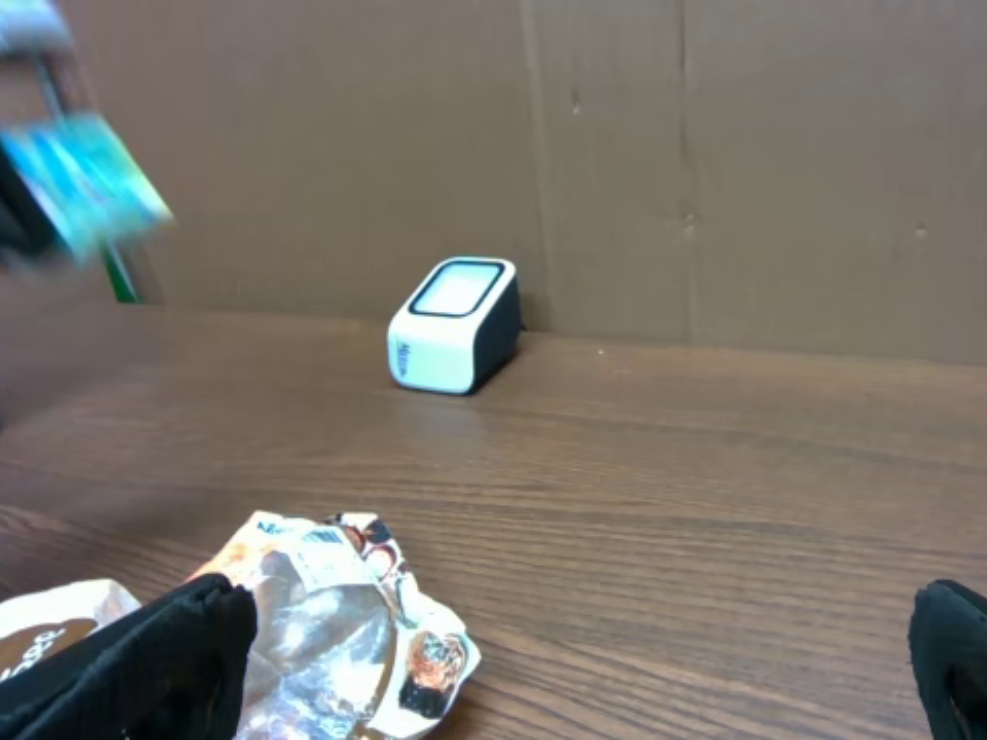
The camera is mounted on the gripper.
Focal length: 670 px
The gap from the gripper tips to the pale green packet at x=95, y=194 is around 37 centimetres.
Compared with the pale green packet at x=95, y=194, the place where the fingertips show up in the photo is lower.
